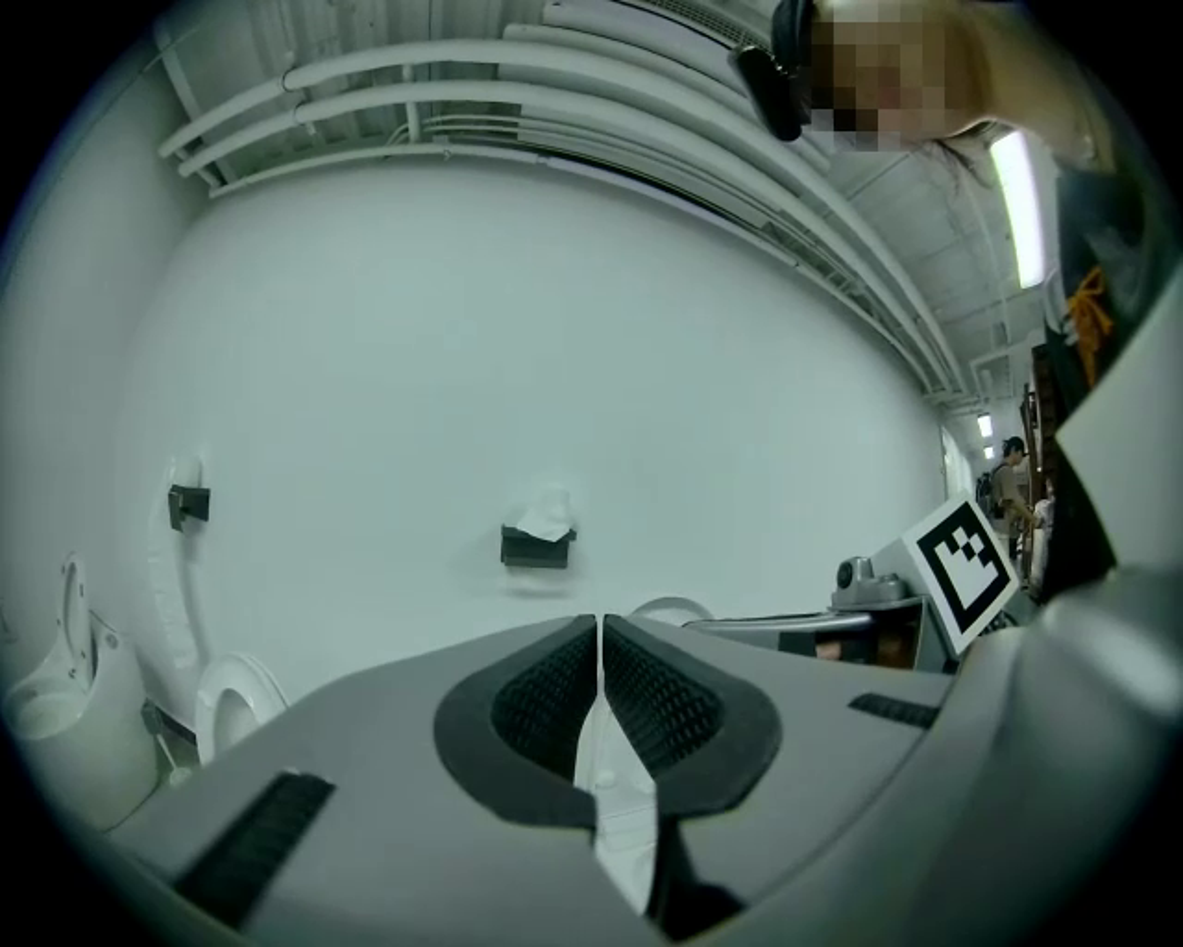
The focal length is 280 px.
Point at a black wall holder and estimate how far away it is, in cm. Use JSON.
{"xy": [524, 550], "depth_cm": 67.3}
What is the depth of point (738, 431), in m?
0.92
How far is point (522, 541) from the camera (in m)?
0.67
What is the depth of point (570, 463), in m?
0.74
